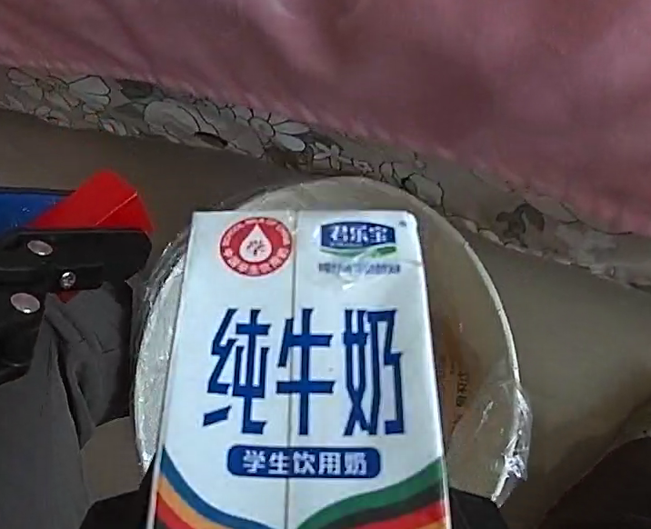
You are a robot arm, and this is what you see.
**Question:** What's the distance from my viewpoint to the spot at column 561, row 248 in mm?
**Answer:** 290 mm

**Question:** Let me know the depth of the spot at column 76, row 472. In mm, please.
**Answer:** 313 mm

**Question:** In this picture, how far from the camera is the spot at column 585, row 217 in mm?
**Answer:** 242 mm

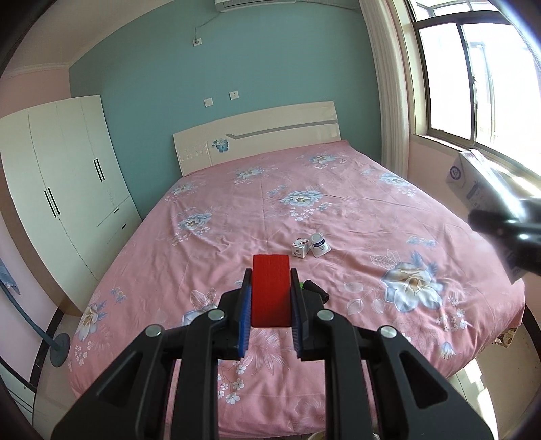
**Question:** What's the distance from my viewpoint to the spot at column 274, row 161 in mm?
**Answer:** 1800 mm

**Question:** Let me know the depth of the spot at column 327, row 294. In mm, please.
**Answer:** 535 mm

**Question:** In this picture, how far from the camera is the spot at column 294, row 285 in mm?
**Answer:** 103 mm

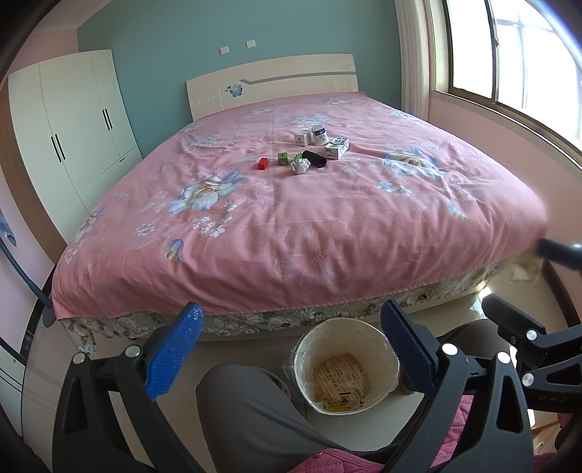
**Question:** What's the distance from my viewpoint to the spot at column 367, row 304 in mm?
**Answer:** 502 mm

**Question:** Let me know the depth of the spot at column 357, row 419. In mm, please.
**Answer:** 534 mm

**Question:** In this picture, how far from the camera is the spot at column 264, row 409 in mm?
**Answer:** 258 mm

